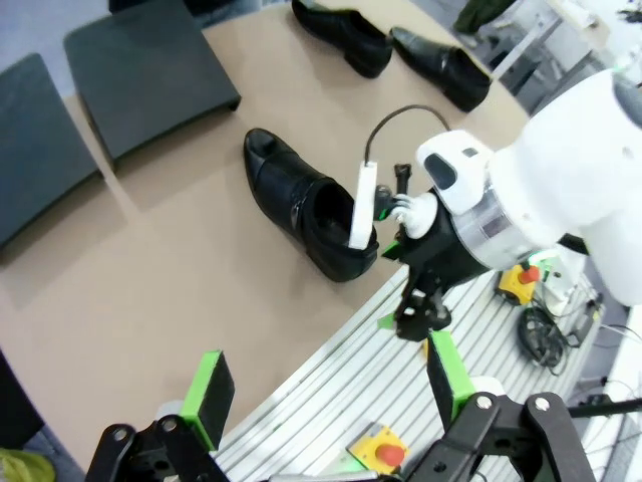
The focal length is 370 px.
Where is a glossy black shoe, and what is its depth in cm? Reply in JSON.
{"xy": [306, 206], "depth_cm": 46.5}
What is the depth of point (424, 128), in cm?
69.2
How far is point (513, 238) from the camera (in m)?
0.251
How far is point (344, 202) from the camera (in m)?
0.495
